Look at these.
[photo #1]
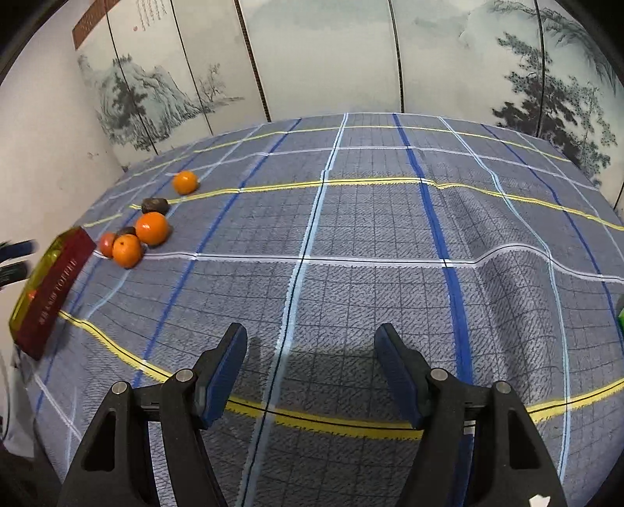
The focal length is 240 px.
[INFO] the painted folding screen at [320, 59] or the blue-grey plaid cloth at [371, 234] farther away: painted folding screen
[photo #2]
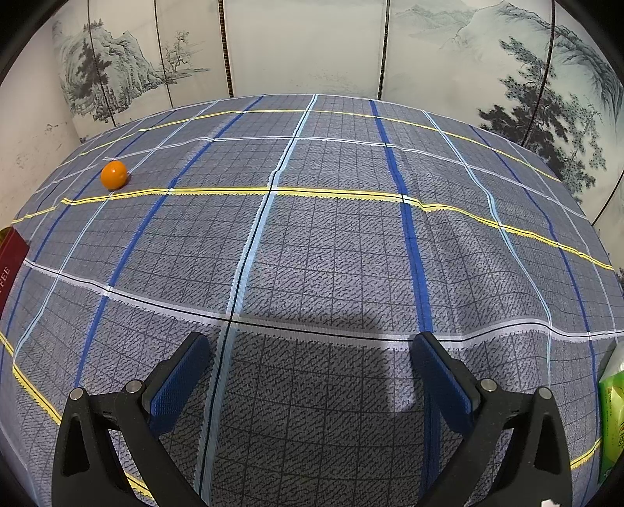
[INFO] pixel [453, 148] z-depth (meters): 0.255
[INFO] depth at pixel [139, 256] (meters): 0.144
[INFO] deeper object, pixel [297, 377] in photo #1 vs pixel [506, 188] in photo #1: pixel [506, 188] in photo #1
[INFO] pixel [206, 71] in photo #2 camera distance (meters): 0.610
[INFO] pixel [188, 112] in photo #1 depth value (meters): 0.992
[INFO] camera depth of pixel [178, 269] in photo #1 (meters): 0.197
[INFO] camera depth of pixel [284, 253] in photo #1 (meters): 0.185
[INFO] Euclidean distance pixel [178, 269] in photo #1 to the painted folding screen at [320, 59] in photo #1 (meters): 0.798
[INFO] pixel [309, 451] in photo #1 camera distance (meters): 0.090
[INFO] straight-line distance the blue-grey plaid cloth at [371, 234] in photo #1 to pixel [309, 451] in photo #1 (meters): 0.154
